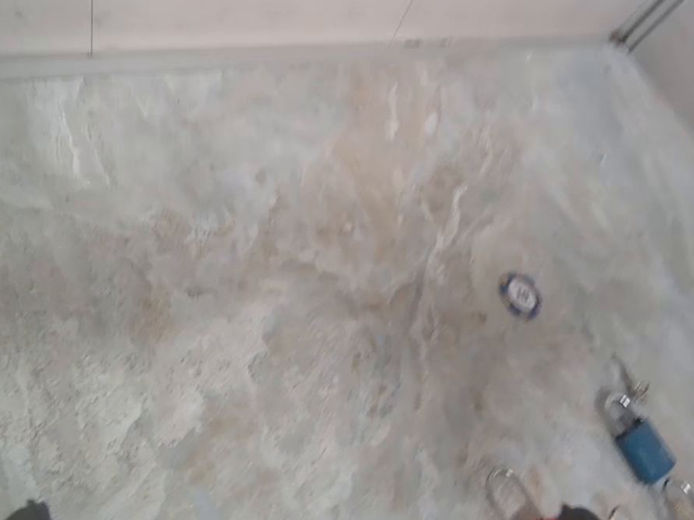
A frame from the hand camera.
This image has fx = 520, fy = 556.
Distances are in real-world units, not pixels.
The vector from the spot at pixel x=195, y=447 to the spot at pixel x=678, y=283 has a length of 49.5 centimetres.
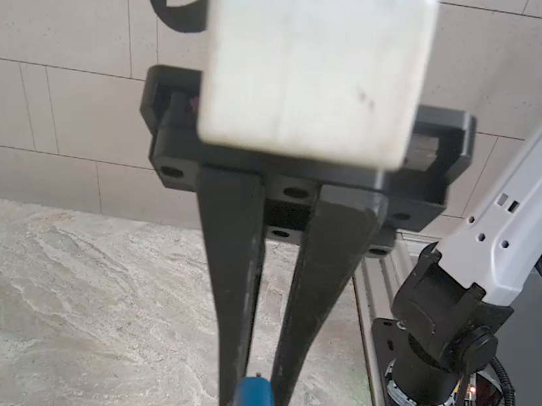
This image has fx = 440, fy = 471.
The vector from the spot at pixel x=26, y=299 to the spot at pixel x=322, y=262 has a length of 48.4 centimetres.
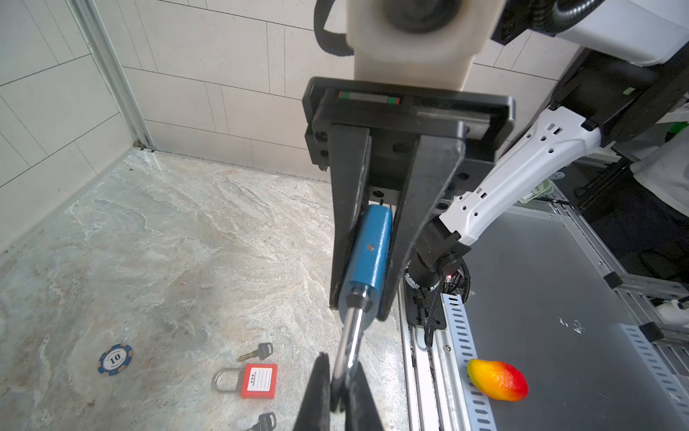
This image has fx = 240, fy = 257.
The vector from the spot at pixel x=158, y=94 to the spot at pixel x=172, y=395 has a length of 65.0 centimetres.
